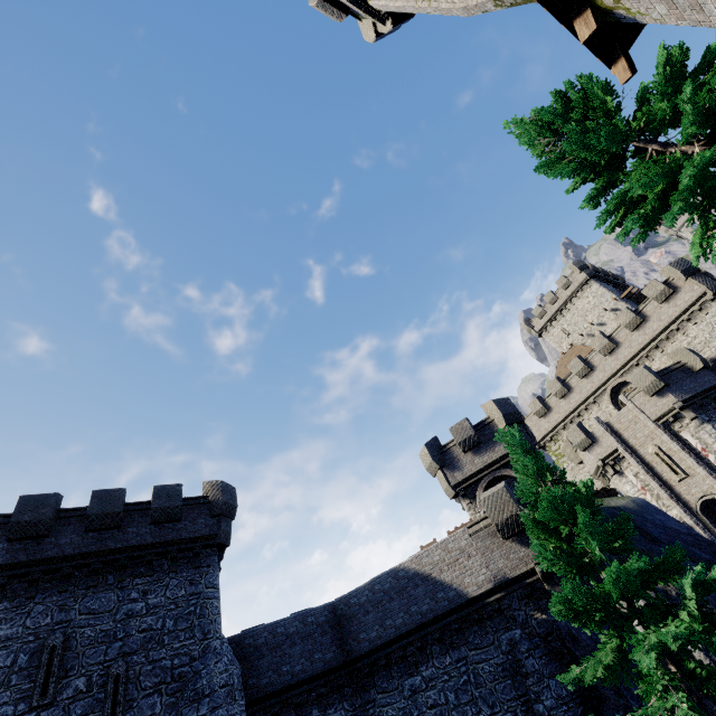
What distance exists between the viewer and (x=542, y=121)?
42.0 feet

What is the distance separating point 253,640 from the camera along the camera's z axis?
1720cm

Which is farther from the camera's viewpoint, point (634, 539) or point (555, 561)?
point (634, 539)

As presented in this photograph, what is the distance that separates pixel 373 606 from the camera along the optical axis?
57.9ft

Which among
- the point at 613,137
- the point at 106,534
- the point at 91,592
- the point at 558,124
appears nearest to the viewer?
the point at 613,137

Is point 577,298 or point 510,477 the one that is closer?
point 510,477

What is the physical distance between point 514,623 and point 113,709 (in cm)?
1538

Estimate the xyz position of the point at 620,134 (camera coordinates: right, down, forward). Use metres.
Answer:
(7.56, -6.43, 10.31)

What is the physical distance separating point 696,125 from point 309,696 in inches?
977

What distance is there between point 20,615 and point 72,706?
152 inches

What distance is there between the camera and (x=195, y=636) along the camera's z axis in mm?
15188

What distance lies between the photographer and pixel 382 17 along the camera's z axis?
14281 millimetres

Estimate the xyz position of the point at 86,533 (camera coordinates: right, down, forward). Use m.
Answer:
(-12.07, 7.79, 15.93)

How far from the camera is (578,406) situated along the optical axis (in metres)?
35.2

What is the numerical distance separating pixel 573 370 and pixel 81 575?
39.6 metres

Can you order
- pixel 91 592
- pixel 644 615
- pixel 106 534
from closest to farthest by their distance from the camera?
pixel 644 615, pixel 91 592, pixel 106 534

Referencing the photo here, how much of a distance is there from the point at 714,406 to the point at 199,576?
111 ft

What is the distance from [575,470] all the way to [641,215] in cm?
3257

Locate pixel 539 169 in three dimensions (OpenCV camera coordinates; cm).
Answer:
(674, -699, 1327)

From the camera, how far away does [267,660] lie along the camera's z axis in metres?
16.8

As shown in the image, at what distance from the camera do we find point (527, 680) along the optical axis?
13477mm

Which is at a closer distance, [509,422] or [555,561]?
[555,561]

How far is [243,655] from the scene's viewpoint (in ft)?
55.0
